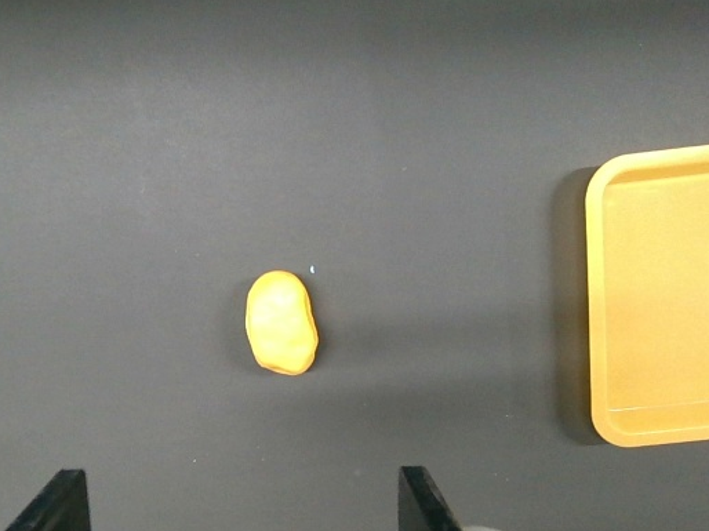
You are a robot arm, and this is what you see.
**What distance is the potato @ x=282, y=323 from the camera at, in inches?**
Its depth is about 17.7 in.

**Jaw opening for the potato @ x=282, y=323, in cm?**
Something like 5.9 cm.

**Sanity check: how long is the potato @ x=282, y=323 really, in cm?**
Looks like 9.1 cm.

